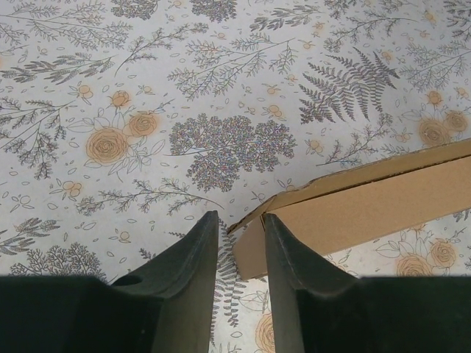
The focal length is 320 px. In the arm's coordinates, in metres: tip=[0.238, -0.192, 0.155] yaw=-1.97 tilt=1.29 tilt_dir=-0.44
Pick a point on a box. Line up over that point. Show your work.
Box: pixel (360, 204)
Where the gripper would land: (222, 266)
Error right in the image: about 0.068 m
Error up in the image: about 0.017 m
Image right, in the arm's axes = (cos(yaw), sin(yaw)) = (cos(-1.97), sin(-1.97)) = (-0.389, -0.921)
Image up, in the arm's axes = (-sin(yaw), cos(yaw)) = (0.921, -0.389)
Move = error right * image right + error up * image up = 0.068 * (-0.389, -0.921) + 0.017 * (0.921, -0.389) = (-0.011, -0.069) m
Target = tip + move = (0.238, -0.192) + (-0.011, -0.069) = (0.227, -0.261) m
Length of the move = sqrt((-0.011)^2 + (-0.069)^2) = 0.070 m
Lined up before the move (within 0.02 m)? 0.070 >= 0.02, so no
